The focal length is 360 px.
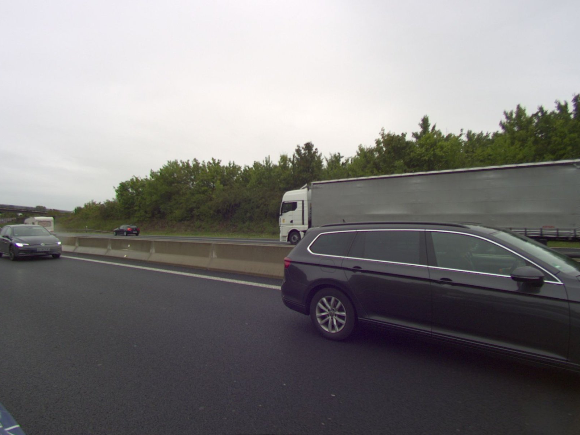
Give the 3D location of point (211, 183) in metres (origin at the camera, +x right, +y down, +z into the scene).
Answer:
(-11.30, -4.70, 50.97)

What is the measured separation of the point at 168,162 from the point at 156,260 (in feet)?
153

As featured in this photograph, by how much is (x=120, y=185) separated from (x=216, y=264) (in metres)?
63.8

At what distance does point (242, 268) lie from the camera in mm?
10123

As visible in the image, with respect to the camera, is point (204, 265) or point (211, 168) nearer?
point (204, 265)

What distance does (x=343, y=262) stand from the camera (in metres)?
4.48

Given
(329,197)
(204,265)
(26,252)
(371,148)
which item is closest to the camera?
(204,265)

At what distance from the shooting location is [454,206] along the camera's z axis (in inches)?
716

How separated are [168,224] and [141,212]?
27.1 feet

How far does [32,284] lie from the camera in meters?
8.63

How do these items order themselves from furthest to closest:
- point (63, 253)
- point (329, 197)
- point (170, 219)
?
1. point (170, 219)
2. point (329, 197)
3. point (63, 253)

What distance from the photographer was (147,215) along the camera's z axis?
58.3 m

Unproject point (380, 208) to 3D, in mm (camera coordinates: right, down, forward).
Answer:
(5057, -514, 20572)

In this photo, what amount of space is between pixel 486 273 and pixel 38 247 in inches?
668

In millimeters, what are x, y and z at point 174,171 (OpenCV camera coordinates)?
(-18139, -7022, 55931)

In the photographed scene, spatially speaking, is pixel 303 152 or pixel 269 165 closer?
pixel 303 152

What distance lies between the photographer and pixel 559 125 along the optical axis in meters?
29.3

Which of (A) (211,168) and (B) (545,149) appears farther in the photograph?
(A) (211,168)

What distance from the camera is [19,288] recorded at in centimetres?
810

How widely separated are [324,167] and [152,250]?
126 feet

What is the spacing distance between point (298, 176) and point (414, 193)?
23507 millimetres

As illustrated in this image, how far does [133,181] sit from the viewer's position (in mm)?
67240

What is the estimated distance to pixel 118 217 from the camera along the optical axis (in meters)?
63.7
